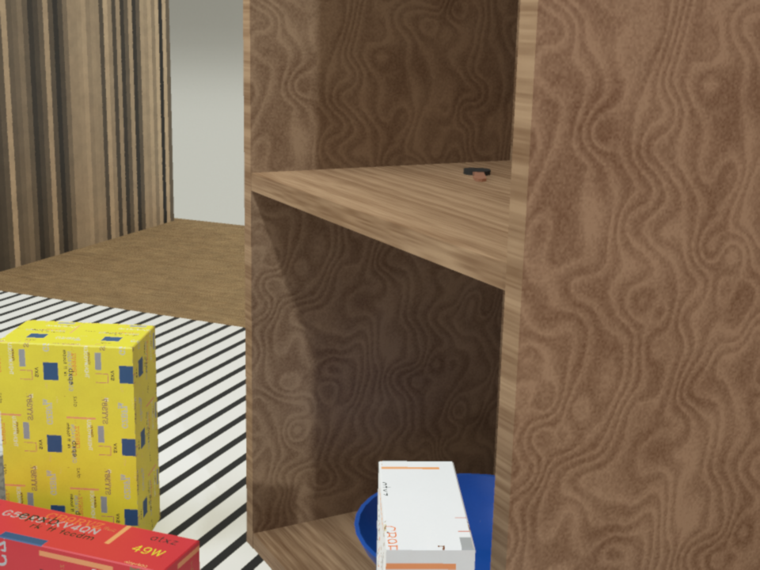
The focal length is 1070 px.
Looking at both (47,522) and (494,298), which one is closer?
(47,522)

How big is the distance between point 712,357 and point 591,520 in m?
0.101

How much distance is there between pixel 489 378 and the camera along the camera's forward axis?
868mm

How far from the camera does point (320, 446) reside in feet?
2.642

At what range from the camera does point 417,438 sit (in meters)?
0.847

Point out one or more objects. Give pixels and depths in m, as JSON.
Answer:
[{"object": "box", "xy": [81, 419], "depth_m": 0.763}]

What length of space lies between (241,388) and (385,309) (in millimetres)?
379

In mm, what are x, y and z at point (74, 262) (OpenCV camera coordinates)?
(-1340, -99, 4680)

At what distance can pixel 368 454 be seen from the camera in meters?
0.828

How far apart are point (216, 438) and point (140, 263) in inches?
149.89

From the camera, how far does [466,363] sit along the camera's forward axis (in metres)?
0.854

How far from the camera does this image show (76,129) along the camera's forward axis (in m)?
4.842

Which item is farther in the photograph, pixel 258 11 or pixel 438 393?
pixel 438 393

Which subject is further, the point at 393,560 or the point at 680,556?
the point at 680,556

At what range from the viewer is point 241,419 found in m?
1.053

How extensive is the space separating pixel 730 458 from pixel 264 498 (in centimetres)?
36.5

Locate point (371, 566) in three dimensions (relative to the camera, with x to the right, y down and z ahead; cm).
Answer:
(-0.6, 19.8, 75.1)

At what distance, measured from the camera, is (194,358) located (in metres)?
1.237
